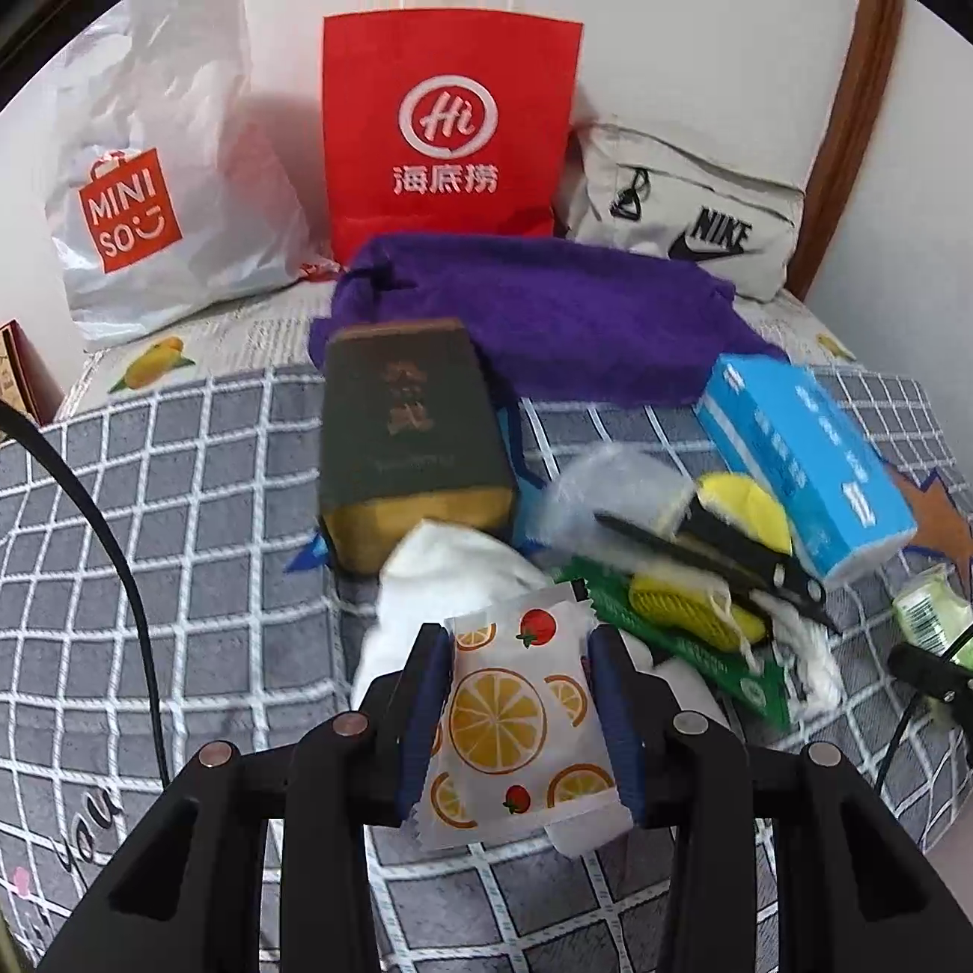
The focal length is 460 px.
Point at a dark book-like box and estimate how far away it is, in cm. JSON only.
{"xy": [410, 435], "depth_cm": 17.8}
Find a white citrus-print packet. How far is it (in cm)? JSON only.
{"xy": [515, 719], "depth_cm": 10.2}
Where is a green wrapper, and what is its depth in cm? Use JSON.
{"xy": [691, 644], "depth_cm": 17.9}
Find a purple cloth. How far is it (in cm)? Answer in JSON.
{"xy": [548, 307], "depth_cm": 35.9}
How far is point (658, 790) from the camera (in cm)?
6.2
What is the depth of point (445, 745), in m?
0.10
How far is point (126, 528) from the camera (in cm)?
19.5
